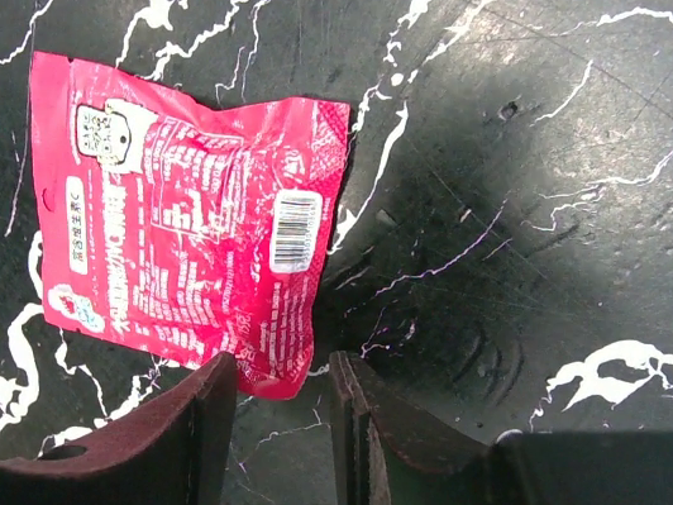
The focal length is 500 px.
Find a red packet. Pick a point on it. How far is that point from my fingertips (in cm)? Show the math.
Where the fingertips would meet: pixel (283, 360), depth: about 14.9 cm
Red packet: pixel (187, 214), depth: about 14.2 cm
Ahead = object depth - fingertip depth = 14.2 - 14.9 = -0.7 cm
Right of the fingertips: about -2.7 cm
Down from the fingertips: about -4.3 cm
Straight-line distance = sqrt(ahead^2 + right^2 + down^2) = sqrt((-0.7)^2 + (-2.7)^2 + (-4.3)^2) = 5.1 cm
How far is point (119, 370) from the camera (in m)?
0.184
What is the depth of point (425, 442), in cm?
7.8
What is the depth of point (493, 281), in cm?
13.1
